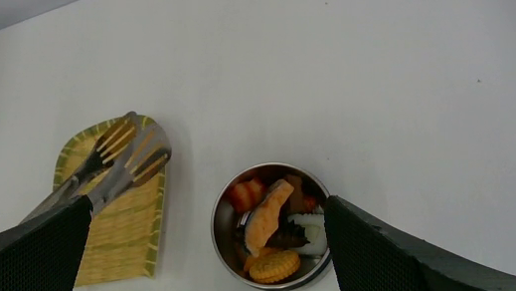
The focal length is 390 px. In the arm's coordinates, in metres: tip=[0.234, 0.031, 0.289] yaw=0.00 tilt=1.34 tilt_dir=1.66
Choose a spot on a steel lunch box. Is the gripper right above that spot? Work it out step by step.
Steel lunch box: at (271, 225)
Going straight down, the gripper lands at: (303, 276)
Gap right in the picture ≈ -0.023 m
Gap up in the picture ≈ 0.044 m
Picture right, in the arm's axes = (cos(yaw), sin(yaw)) = (cos(0.00), sin(0.00)) = (1.000, 0.000)
Picture up, in the arm's axes = (-sin(yaw), cos(yaw)) = (0.000, 1.000)
Move = gap right × picture right + gap up × picture up = -0.023 × (1.000, 0.000) + 0.044 × (0.000, 1.000) = (-0.023, 0.044) m
New position = tip + move = (0.234, 0.031) + (-0.023, 0.044) = (0.211, 0.075) m
Length of the move = √((-0.023)² + 0.044²) = 0.050 m
Lined up (within 0.02 m)? 0.050 ≥ 0.02, so no
